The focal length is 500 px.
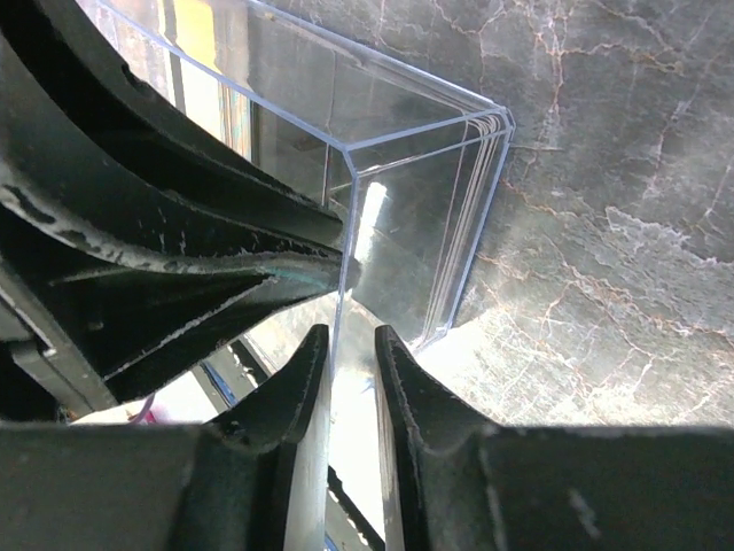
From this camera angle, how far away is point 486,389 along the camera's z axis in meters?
0.190

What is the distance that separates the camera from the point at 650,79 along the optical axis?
113 millimetres

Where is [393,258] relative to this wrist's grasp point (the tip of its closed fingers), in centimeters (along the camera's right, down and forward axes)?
(1.5, -2.5, 5.5)

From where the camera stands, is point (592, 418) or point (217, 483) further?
point (592, 418)

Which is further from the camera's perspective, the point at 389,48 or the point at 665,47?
the point at 389,48

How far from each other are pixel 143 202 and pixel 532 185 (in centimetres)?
10.6

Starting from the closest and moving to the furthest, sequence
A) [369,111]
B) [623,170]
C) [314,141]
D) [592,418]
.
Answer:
[623,170], [592,418], [369,111], [314,141]

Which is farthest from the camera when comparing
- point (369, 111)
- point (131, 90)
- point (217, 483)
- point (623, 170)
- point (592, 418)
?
point (369, 111)

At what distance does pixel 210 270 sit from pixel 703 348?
0.121 meters

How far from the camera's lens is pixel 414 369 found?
0.348 feet

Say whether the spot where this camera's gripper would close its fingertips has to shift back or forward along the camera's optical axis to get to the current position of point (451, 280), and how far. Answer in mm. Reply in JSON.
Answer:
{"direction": "forward", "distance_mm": 33}

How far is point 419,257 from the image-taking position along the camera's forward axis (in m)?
0.191

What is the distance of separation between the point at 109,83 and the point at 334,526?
0.348 m

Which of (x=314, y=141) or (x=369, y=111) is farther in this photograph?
(x=314, y=141)

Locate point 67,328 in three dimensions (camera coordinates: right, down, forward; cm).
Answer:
(-5.6, 1.0, 9.1)

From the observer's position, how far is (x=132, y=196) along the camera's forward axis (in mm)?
86

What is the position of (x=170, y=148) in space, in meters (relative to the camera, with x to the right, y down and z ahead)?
(-0.044, -0.028, 0.109)

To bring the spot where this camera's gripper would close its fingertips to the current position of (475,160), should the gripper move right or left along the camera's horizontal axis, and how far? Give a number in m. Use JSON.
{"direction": "right", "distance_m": 0.037}

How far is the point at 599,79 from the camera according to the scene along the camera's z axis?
122 mm

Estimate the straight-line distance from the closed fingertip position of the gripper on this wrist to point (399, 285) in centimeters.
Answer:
6.2

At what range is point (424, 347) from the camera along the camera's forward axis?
0.684 ft

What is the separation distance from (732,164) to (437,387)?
8.1 centimetres

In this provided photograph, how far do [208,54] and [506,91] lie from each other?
0.553 ft

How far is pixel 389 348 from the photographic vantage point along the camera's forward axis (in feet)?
0.388

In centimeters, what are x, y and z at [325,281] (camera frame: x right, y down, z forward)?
(-1.3, 0.2, 14.9)

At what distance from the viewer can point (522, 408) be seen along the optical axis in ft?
0.589
